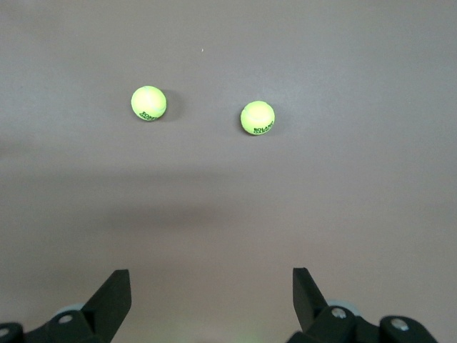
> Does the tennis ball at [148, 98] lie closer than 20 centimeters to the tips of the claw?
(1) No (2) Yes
(1) No
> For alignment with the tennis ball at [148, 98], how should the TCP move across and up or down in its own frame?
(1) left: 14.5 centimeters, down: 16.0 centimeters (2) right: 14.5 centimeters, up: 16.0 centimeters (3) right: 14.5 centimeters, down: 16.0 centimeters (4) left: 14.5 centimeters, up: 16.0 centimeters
(4) left: 14.5 centimeters, up: 16.0 centimeters
